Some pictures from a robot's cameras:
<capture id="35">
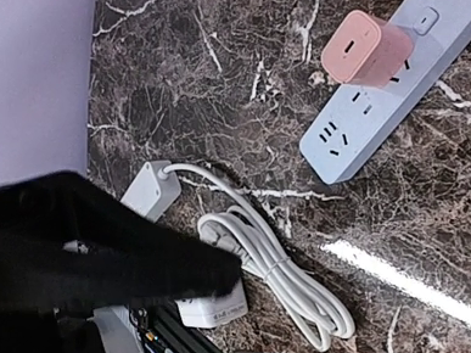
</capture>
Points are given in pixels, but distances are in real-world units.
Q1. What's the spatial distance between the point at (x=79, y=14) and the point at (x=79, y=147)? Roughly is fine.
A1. Around 10 inches

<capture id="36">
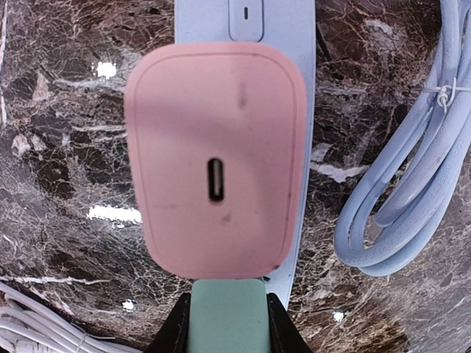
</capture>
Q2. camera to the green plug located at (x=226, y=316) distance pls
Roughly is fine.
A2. Around 3 inches

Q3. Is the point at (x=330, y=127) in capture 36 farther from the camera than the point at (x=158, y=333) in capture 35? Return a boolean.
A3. False

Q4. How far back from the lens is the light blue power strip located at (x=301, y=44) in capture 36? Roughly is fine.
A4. Around 3 inches

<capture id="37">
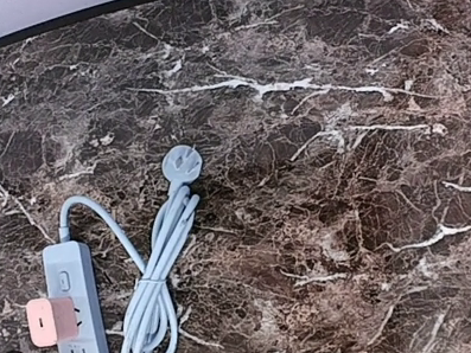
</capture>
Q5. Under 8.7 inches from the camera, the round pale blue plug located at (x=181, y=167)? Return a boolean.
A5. False

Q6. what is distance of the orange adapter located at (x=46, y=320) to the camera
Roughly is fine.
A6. Around 12 inches

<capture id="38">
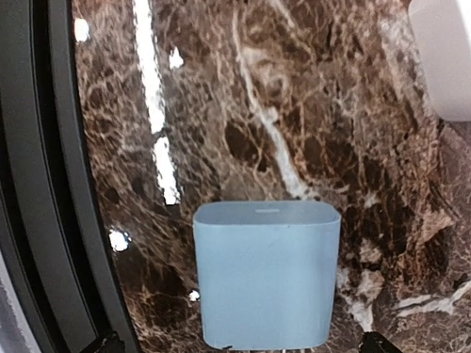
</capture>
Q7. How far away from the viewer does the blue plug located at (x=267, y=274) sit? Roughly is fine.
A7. Around 3 inches

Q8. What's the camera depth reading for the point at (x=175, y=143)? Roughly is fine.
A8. Around 4 inches

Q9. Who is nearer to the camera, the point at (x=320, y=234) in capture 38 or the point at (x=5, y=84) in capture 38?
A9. The point at (x=320, y=234) in capture 38

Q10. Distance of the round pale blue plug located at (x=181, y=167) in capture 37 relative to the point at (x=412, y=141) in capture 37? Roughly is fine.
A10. Around 9 inches

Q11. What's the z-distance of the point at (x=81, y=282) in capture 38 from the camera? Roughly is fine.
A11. Around 5 inches

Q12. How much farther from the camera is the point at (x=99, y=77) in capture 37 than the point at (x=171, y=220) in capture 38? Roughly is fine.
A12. 13 inches

